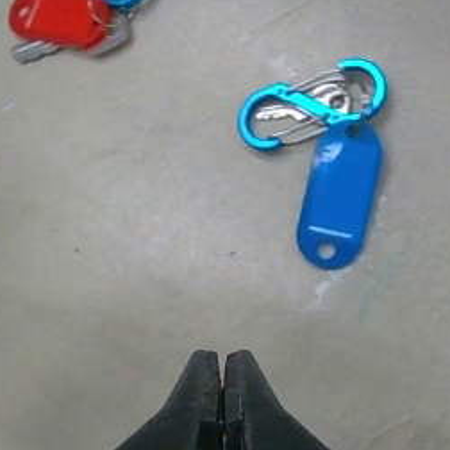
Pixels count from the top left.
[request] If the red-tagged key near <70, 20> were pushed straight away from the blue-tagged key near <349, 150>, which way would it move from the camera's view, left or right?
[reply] Left.
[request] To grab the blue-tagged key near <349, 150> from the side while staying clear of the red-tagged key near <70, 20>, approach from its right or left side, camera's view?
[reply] Right.
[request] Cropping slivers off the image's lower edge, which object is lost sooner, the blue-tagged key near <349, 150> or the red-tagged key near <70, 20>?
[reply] The blue-tagged key.
